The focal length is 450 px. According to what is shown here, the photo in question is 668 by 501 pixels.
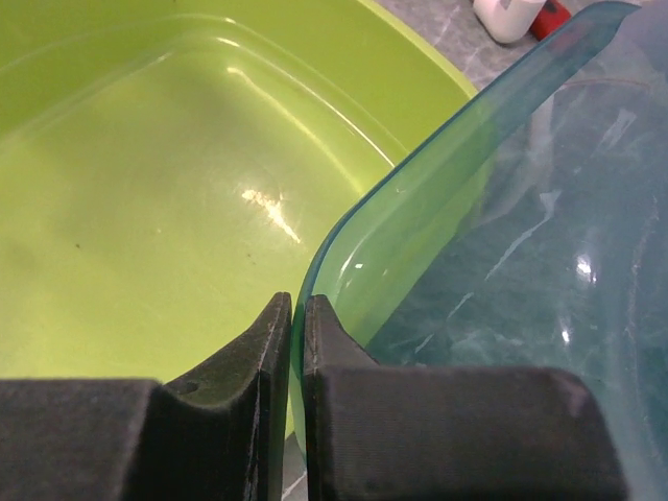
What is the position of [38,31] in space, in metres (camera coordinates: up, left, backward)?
(0.136, 0.184, -0.272)

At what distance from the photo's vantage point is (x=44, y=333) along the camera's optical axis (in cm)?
25.2

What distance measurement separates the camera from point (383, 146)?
0.32m

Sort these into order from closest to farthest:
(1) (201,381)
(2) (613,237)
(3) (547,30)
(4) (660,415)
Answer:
(1) (201,381), (4) (660,415), (2) (613,237), (3) (547,30)

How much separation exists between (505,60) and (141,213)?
31.8 cm

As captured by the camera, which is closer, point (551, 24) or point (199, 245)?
point (199, 245)

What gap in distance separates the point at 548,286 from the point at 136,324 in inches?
10.11

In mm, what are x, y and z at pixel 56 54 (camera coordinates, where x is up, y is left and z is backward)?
(128, 182, -289)

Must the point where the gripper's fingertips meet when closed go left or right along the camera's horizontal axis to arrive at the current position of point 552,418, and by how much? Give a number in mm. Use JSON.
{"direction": "right", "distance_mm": 26}

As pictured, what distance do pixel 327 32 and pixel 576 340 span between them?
0.26 metres

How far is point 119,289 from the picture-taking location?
0.875ft

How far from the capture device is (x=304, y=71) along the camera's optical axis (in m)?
0.34

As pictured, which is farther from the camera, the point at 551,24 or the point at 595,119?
the point at 551,24

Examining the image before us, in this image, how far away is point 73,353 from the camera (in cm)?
25.0

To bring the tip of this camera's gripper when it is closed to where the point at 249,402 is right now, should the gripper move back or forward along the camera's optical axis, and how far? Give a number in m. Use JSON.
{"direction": "back", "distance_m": 0.085}

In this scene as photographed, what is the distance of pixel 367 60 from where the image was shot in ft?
0.98

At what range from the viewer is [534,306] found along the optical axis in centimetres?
29.1

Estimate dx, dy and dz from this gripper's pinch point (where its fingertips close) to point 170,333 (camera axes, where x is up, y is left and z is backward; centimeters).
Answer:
(-3.0, 8.5, -11.2)

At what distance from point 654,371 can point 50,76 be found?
0.42 m

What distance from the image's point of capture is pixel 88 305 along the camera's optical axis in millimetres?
261

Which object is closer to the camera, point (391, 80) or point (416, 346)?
point (416, 346)

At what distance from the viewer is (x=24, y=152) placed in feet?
0.96

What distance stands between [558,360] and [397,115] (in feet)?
0.61

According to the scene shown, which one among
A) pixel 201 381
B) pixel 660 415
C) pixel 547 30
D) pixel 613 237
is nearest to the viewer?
pixel 201 381

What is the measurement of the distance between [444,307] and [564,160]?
134 mm

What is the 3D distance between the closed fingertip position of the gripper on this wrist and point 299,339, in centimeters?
4.7

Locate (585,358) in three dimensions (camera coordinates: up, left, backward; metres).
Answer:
(-0.066, -0.153, -0.279)
